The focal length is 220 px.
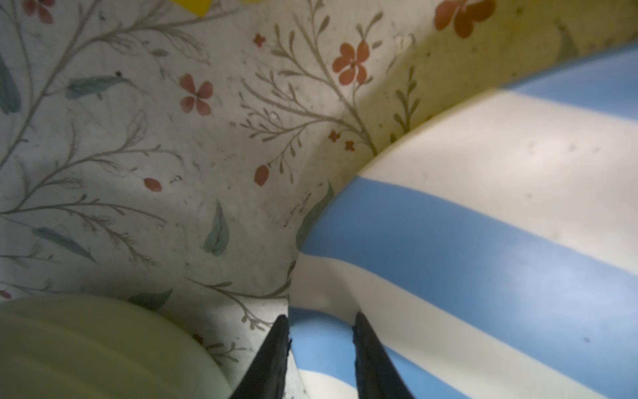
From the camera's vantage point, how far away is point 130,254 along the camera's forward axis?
11.0 centimetres

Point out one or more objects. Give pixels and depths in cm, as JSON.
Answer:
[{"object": "green bowl", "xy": [86, 345], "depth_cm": 7.2}]

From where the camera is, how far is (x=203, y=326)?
12.0 cm

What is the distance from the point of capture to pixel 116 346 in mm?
76

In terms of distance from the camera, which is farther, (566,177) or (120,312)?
(120,312)

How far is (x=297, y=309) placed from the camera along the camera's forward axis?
0.097 metres

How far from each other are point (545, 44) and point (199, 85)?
0.113 m

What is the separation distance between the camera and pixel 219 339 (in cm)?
12.1

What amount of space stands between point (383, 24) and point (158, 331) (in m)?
0.136

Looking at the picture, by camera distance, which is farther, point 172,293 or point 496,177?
point 172,293

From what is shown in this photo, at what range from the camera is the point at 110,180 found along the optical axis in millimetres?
99

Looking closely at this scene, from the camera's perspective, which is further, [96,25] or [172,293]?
[172,293]

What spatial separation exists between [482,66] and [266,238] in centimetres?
9.7

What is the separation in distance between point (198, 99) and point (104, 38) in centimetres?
3.8

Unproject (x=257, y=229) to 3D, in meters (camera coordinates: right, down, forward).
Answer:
(-0.027, 0.012, 0.098)

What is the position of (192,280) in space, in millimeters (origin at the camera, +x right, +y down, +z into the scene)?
(-63, 37, 111)

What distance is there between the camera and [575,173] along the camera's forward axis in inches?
2.40

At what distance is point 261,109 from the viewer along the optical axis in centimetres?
8.3
